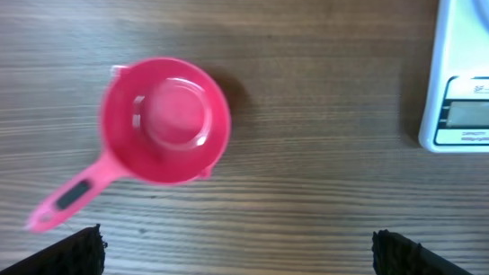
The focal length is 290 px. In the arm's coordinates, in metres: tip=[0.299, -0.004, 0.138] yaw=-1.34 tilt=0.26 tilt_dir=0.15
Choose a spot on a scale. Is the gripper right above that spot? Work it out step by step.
Scale: at (476, 119)
Where the gripper would land: (240, 146)
Offset right in the picture ~ 0.186 m
Offset up in the picture ~ 0.027 m
Picture right, in the arm's axes = (cos(yaw), sin(yaw)) = (cos(-1.34), sin(-1.34)) = (0.229, -0.973)
Picture up, in the arm's axes = (-sin(yaw), cos(yaw)) = (0.973, 0.229)
Move = offset right * picture right + offset up * picture up = 0.186 * (0.229, -0.973) + 0.027 * (0.973, 0.229) = (0.069, -0.175) m
Goal = tip + move = (0.299, -0.004) + (0.069, -0.175) = (0.368, -0.179) m
Distance to move = sqrt(0.069**2 + (-0.175)**2) = 0.188 m
Lined up (within 0.02 m)? 0.188 >= 0.02, so no
